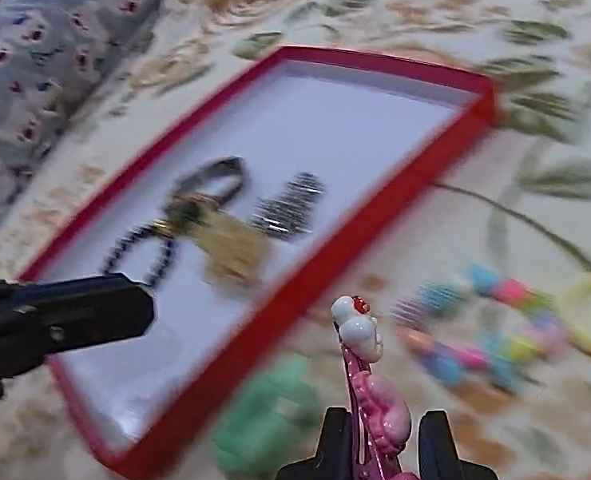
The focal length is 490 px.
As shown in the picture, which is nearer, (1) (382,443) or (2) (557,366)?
(1) (382,443)

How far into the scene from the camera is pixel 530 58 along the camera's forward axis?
1.013ft

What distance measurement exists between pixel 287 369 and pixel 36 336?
95 millimetres

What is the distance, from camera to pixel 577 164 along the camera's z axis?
22.5cm

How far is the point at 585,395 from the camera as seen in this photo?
0.14m

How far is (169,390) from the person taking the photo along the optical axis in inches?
9.14

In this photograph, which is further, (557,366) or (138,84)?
(138,84)

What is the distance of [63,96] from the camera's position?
2.298 feet

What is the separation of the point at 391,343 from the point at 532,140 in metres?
0.15

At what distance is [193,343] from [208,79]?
38.9cm

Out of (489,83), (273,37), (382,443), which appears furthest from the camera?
(273,37)

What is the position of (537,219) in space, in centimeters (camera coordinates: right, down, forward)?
(11.3, -1.2, 21.2)

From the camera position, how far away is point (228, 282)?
0.862 ft

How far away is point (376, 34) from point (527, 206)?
0.958 feet

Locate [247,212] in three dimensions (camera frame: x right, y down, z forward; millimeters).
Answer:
(-30, -18, 306)

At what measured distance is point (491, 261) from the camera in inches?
8.08

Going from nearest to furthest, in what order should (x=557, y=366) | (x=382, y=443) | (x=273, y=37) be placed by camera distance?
1. (x=382, y=443)
2. (x=557, y=366)
3. (x=273, y=37)

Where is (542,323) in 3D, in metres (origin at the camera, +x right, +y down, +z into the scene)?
(0.094, 0.031, 0.168)

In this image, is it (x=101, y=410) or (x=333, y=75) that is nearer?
(x=101, y=410)

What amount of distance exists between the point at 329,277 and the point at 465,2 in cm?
33.7

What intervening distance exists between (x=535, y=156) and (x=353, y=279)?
4.78 inches

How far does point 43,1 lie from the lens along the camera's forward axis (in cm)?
65.3

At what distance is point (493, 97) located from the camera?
10.40 inches
